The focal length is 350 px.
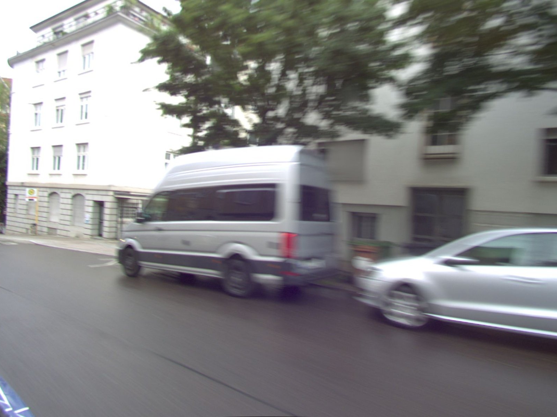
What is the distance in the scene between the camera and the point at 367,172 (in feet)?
39.3

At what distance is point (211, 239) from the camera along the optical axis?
6.86 m

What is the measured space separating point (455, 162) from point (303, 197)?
6.61 m

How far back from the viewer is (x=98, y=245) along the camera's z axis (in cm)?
1850

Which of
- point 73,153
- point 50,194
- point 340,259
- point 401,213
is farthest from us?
point 50,194

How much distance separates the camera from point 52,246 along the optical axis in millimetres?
16674

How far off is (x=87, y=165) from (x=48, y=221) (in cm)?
622

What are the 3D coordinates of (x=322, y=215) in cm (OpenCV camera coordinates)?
(82, 13, 650)

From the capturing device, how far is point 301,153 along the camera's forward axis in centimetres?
631

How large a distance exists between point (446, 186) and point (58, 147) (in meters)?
26.4

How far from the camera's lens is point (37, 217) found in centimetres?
2577

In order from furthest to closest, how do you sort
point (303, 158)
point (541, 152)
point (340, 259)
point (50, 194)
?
point (50, 194) > point (541, 152) > point (340, 259) > point (303, 158)

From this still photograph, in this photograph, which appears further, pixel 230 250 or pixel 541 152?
pixel 541 152

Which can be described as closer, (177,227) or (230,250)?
(230,250)

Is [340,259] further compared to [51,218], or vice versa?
[51,218]

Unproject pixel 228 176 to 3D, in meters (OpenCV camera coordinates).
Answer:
(-1.00, -0.61, 6.89)

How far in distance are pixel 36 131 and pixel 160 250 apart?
86.6 feet

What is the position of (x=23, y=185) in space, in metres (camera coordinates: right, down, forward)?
(-20.76, -1.84, 27.73)

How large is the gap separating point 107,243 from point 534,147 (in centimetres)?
2022

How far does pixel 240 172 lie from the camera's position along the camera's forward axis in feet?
22.1

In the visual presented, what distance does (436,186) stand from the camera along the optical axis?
10.7 meters

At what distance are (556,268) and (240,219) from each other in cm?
465

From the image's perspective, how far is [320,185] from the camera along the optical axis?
6.53 meters
